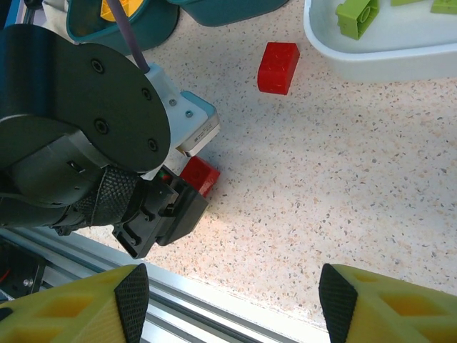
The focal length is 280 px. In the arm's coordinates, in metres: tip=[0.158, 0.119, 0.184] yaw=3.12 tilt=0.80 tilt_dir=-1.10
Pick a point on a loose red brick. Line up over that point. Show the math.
Loose red brick: pixel (278, 68)
Going straight down, the gripper lands at: (321, 253)
Offset right in the picture ≈ -0.023 m
Offset up in the picture ≈ 0.180 m
Picture right, in the arm's axes = (cos(yaw), sin(yaw)) = (cos(3.12), sin(3.12)) = (-1.000, 0.022)
Picture up, in the arm's axes = (-sin(yaw), cos(yaw)) = (-0.022, -1.000)
Move = offset right × picture right + offset up × picture up = -0.023 × (-1.000, 0.022) + 0.180 × (-0.022, -1.000) = (0.019, -0.181) m
Target = tip + move = (0.158, 0.119) + (0.019, -0.181) = (0.177, -0.062) m
Distance to move = √(0.019² + (-0.181)²) = 0.182 m
Already lined up (within 0.02 m)? 0.182 ≥ 0.02, so no
